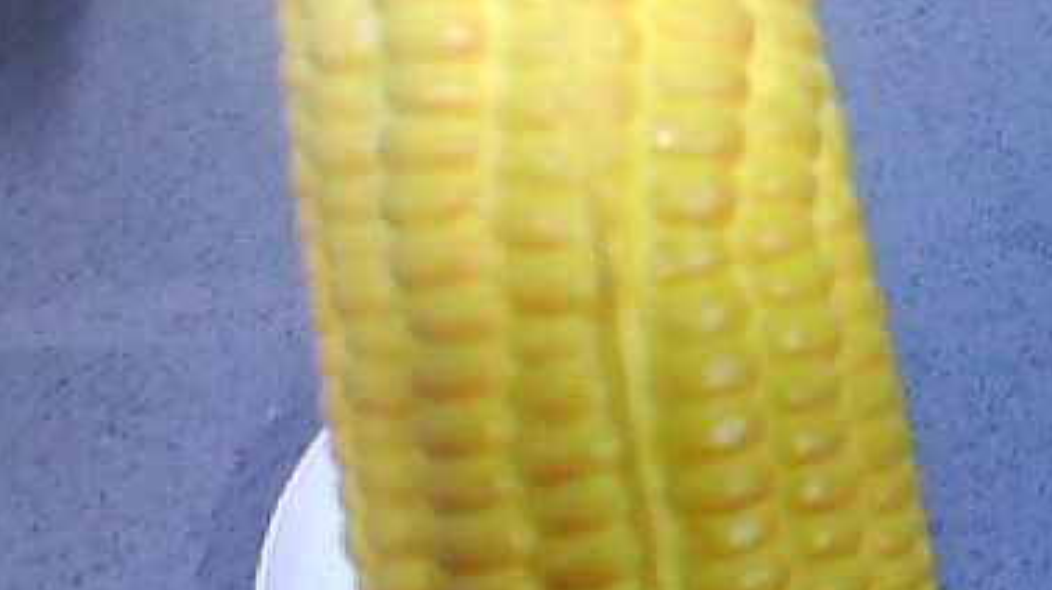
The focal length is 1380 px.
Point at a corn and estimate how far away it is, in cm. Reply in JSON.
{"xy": [619, 407], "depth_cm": 9.2}
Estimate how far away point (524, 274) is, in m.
0.091
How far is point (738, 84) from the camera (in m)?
0.095
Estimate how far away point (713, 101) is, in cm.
9.3
